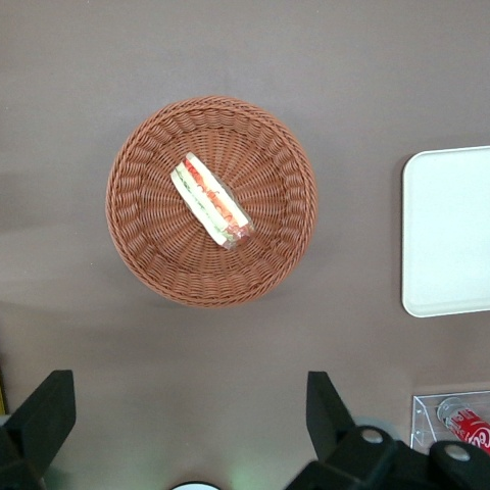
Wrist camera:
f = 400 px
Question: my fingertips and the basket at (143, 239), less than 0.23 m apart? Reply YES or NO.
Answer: NO.

